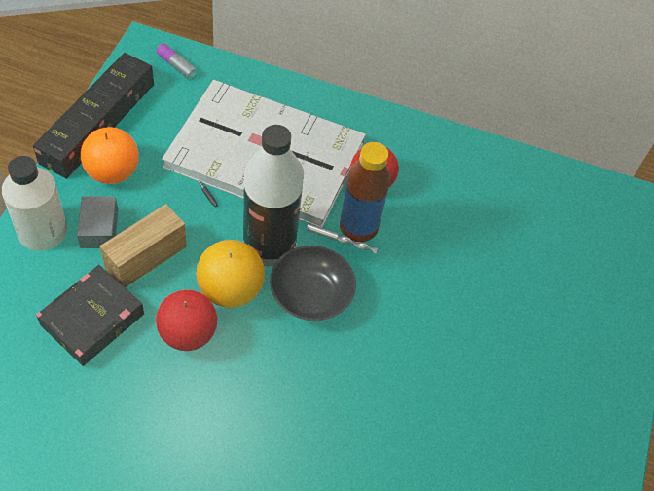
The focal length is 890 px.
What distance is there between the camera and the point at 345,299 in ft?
3.331

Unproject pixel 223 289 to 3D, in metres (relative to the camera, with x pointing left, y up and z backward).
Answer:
(0.113, -0.048, -0.962)

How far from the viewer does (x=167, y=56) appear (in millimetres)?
1193

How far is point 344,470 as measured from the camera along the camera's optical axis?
92.3cm

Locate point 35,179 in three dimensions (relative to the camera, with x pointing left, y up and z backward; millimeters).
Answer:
(317, 71, -953)

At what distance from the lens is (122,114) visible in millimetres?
1140

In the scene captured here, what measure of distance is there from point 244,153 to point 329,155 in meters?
0.107

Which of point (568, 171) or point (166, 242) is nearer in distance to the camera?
point (166, 242)

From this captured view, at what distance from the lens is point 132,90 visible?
113.6cm

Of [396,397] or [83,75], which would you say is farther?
[83,75]

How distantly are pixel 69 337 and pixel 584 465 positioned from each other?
0.564 meters

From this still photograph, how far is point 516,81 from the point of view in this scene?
1512 millimetres

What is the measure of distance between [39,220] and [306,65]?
30.84 inches

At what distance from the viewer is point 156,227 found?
1004mm

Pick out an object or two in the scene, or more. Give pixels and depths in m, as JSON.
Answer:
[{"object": "box", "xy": [90, 315], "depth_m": 0.962}, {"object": "battery", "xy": [176, 61], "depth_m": 1.188}, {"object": "block", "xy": [144, 245], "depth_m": 0.989}]

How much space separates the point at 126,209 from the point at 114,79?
184 mm

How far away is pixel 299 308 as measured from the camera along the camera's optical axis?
101.6 centimetres

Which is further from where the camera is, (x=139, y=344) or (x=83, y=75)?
(x=83, y=75)
